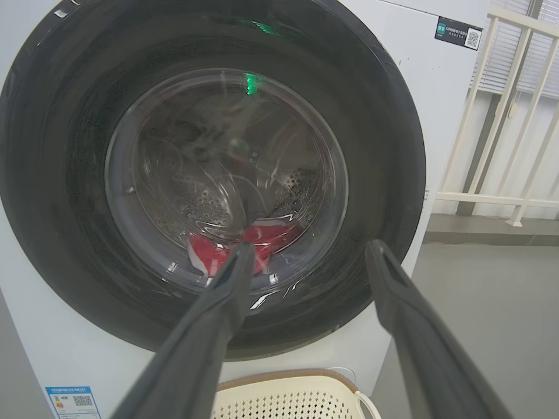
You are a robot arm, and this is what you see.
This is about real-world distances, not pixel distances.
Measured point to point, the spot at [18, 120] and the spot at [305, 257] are 37.1 centimeters apart.
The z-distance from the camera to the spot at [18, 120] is 29.5 centimeters.
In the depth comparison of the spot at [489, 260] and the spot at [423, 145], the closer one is the spot at [423, 145].
